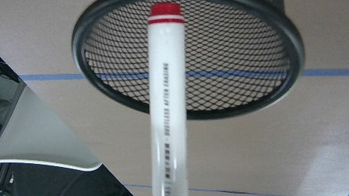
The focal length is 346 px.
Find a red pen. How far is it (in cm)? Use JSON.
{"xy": [168, 129], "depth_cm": 12.6}
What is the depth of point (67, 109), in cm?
43.0
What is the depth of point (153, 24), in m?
0.125
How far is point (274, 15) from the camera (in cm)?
11.0
